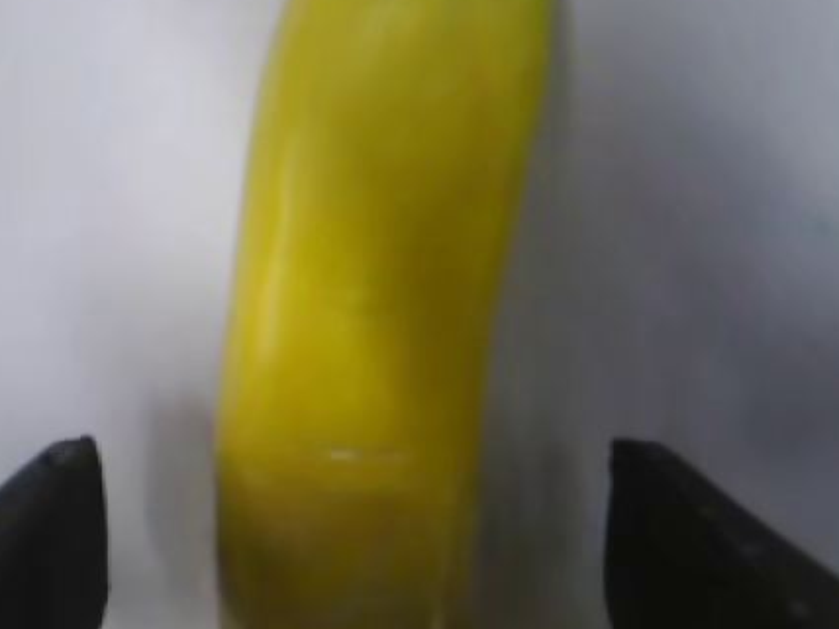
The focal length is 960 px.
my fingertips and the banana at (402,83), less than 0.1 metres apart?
Yes
